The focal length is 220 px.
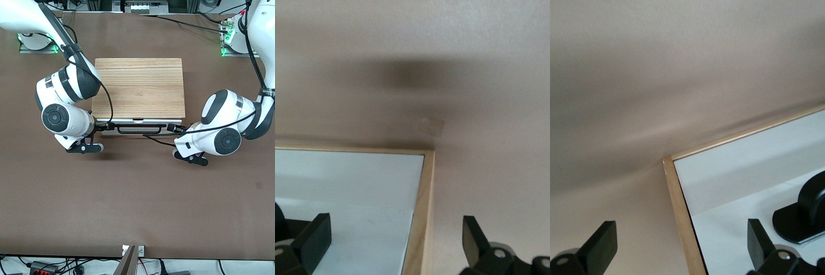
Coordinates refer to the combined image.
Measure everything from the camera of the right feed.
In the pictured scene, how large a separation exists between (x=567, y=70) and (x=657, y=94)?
3.50 inches

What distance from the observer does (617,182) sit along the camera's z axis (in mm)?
288

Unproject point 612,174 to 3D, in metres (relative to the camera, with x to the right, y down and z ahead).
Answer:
(-0.093, 0.046, 0.281)

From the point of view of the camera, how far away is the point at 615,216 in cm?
31.2

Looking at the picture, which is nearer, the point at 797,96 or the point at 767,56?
the point at 767,56

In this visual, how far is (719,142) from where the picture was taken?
0.29 meters

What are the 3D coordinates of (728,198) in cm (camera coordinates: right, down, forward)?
(4.0, 6.1, 21.8)

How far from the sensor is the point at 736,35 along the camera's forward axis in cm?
23.9

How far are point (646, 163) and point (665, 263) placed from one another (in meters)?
0.21

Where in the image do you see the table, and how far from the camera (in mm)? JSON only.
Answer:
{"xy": [627, 86], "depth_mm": 237}

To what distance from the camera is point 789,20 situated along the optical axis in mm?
245

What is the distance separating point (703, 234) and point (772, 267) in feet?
0.34

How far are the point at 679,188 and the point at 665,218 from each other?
122 mm

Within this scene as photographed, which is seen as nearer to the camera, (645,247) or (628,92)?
(628,92)

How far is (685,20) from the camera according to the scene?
22.1cm

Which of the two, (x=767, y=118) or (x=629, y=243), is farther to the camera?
(x=629, y=243)

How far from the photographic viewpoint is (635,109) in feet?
0.82

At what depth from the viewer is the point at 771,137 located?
0.28 metres
